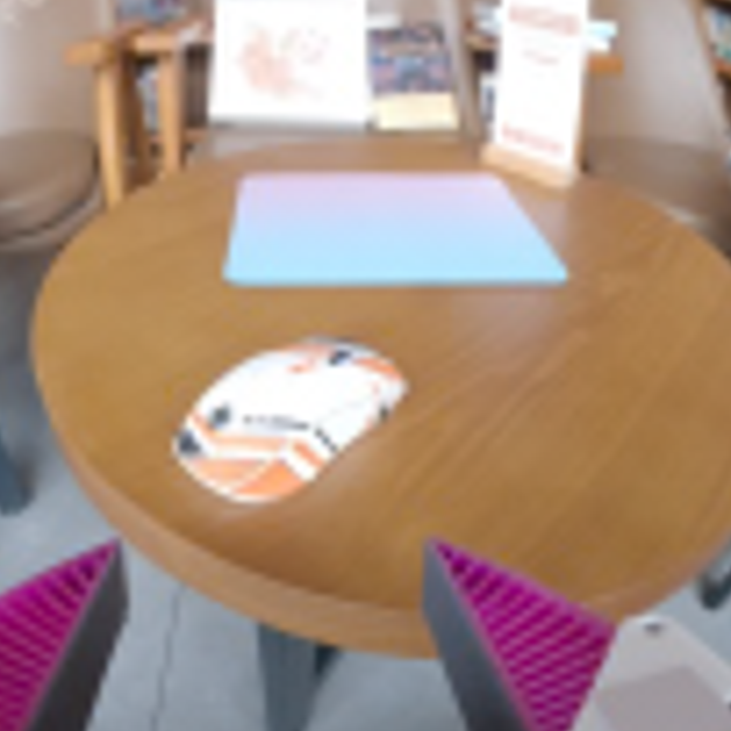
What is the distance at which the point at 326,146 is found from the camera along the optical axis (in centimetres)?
67.8

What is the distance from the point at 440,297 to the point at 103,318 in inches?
9.27

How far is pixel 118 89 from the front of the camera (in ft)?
2.870

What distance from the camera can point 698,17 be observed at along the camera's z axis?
3.656 ft

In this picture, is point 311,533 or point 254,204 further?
point 254,204

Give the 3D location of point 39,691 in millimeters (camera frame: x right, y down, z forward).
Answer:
(-52, 57, 85)

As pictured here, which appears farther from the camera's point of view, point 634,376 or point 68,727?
point 634,376

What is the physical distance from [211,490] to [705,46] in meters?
1.428

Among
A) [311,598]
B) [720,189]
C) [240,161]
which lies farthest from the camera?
[720,189]

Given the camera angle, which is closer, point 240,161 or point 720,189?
point 240,161

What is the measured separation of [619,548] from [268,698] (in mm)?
413

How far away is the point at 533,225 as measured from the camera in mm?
545

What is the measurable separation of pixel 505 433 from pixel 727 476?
13.9 cm

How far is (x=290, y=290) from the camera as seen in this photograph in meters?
0.441

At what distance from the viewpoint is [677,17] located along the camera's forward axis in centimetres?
111.3

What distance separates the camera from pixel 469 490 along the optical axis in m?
0.306

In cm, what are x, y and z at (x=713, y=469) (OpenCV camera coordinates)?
(20.2, 6.3, 31.8)

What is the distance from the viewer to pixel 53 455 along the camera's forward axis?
3.140ft

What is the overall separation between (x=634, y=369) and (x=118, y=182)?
85.4cm

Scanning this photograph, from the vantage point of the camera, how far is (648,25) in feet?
3.660

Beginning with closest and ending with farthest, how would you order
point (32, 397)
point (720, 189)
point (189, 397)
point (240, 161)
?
point (189, 397) < point (240, 161) < point (720, 189) < point (32, 397)

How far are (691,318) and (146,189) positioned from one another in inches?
20.05

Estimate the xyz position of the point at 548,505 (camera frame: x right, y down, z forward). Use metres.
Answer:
(0.092, 0.070, 0.300)
